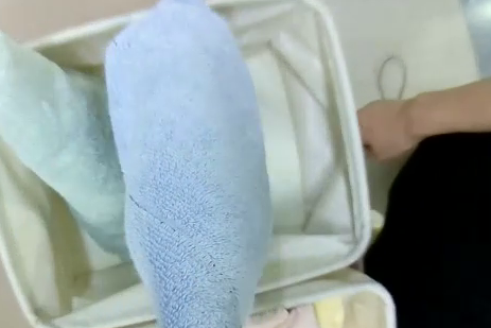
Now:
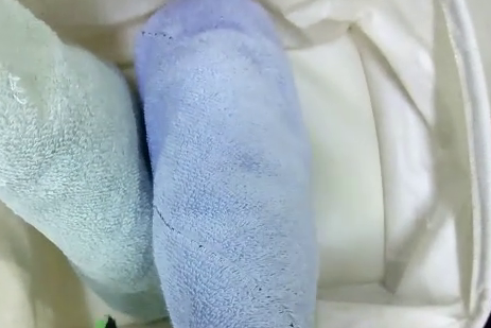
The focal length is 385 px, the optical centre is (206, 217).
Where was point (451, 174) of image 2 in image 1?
[339, 142]
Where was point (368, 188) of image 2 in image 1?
[287, 157]
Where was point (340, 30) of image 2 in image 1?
[260, 46]
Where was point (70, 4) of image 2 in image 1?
[74, 46]
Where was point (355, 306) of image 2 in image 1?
[271, 236]
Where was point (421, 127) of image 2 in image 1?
[321, 111]
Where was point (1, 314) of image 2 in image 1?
[31, 247]
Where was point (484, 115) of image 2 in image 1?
[349, 100]
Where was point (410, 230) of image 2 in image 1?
[319, 186]
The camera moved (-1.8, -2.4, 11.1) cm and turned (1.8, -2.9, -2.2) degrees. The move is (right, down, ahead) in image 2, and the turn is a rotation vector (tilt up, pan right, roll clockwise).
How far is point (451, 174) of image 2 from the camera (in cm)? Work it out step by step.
In image 1: (339, 142)
Lens distortion: too large to triangulate
Depth by eye ≈ 20.5 cm
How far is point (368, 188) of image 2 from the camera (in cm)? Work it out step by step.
In image 1: (287, 157)
Lens distortion: too large to triangulate
Depth by eye ≈ 27.0 cm
